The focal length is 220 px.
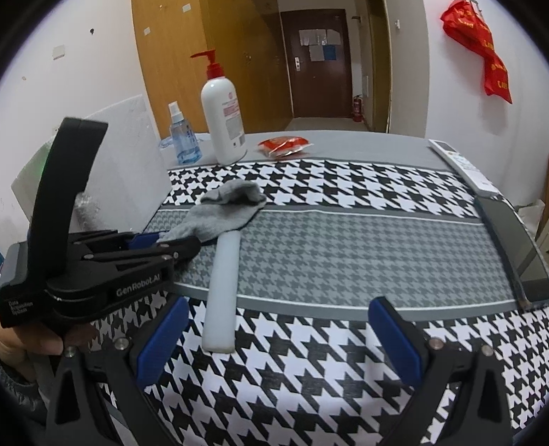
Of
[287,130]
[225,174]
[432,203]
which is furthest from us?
[287,130]

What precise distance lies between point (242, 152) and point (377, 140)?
0.257 meters

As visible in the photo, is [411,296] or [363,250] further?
[363,250]

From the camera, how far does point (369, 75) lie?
214.9 cm

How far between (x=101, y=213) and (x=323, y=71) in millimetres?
3785

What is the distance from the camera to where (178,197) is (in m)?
0.293

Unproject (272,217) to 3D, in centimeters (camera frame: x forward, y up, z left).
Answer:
(22.4, 0.6, 0.2)

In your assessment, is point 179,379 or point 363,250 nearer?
point 179,379

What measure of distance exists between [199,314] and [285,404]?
90 millimetres

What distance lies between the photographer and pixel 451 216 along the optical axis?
0.185 m

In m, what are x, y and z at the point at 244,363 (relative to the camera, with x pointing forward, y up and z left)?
(0.115, -0.088, 0.020)

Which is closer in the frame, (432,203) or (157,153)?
(432,203)

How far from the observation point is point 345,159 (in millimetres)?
310

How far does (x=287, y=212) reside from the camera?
225 mm

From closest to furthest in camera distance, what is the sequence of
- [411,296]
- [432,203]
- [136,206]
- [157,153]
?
[411,296], [432,203], [136,206], [157,153]

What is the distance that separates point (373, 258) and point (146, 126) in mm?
312

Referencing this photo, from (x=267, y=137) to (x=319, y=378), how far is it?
0.429 metres

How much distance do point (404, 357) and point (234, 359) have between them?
101 mm

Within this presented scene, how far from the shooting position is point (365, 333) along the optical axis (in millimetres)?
118

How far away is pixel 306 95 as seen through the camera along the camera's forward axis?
3.213 metres

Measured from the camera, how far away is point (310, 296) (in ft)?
0.485

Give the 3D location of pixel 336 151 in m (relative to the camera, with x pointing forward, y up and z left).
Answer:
(0.337, 0.121, -0.102)

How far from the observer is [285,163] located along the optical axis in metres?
0.318
